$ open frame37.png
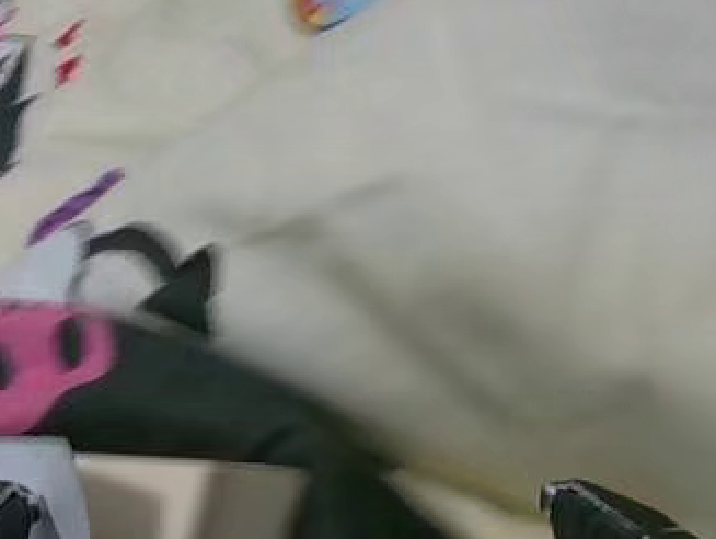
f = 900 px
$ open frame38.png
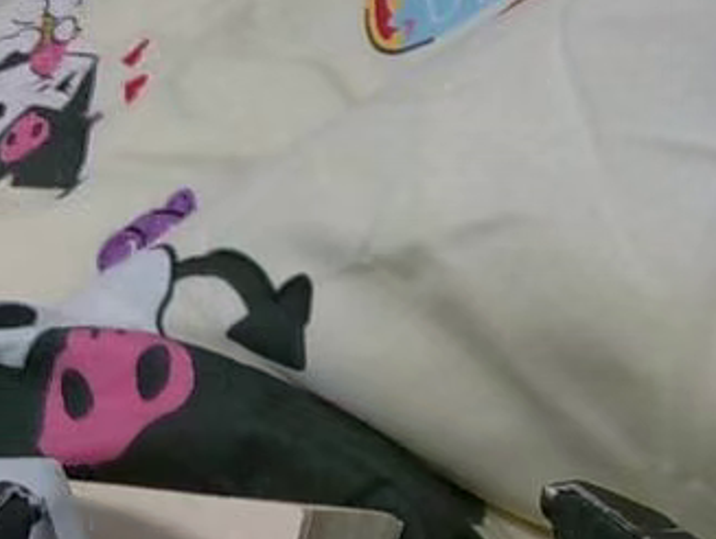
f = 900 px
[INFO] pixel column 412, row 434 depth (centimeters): 18
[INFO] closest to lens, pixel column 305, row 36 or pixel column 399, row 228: pixel column 399, row 228
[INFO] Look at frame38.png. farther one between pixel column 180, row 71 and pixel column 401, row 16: pixel column 180, row 71
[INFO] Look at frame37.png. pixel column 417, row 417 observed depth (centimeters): 15
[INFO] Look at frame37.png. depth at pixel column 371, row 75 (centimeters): 18
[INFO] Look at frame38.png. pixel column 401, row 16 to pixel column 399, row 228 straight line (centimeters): 27
